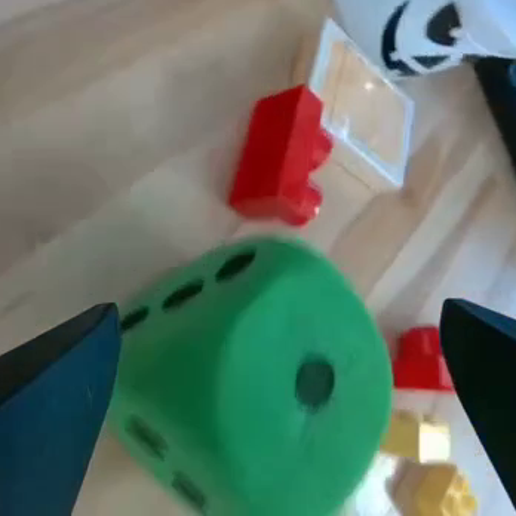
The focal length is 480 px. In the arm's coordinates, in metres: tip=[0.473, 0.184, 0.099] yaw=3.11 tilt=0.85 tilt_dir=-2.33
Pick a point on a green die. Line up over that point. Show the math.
Green die: pixel (264, 352)
Going straight down, the gripper lands at: (215, 335)
Offset right in the image: about 0.015 m
Offset up in the image: about -0.005 m
Image right, in the arm's axes = (cos(yaw), sin(yaw)) = (cos(3.11), sin(3.11)) = (-1.000, 0.032)
Image up, in the arm's axes = (-sin(yaw), cos(yaw)) = (-0.032, -1.000)
Move = offset right * image right + offset up * image up = 0.015 * (-1.000, 0.032) + (-0.005) * (-0.032, -1.000) = (-0.015, 0.005) m
New position = tip + move = (0.473, 0.184) + (-0.015, 0.005) = (0.458, 0.189) m
Distance to move = sqrt((-0.015)^2 + 0.005^2) = 0.016 m
Already lined up (within 0.02 m)? 0.016 < 0.02, so yes
